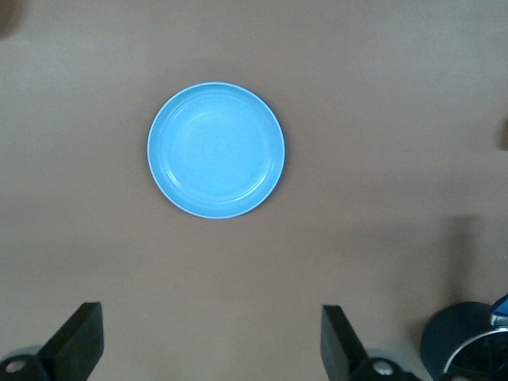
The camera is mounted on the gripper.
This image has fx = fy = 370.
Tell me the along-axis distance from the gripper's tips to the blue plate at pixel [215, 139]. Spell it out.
Forty centimetres.
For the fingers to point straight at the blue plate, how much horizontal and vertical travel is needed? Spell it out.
Left: two centimetres, up: seven centimetres.
